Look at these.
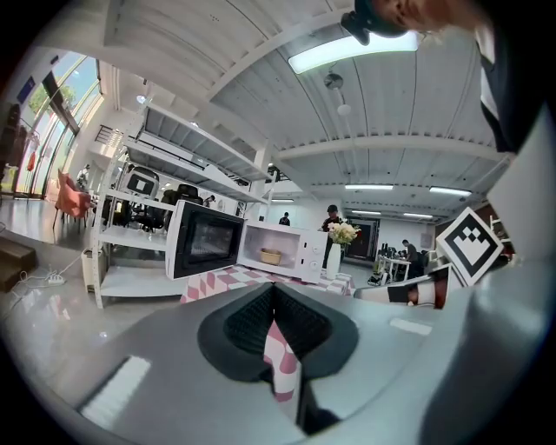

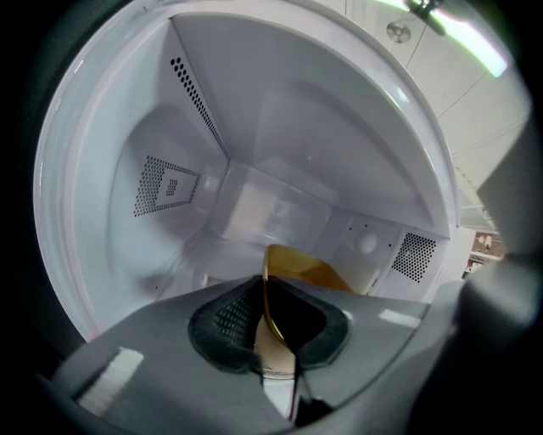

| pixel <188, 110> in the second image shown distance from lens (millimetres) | 64 |
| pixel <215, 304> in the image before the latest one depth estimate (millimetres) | 63 |
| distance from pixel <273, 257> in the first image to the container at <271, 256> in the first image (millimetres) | 10 |
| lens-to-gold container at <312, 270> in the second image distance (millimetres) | 182 |
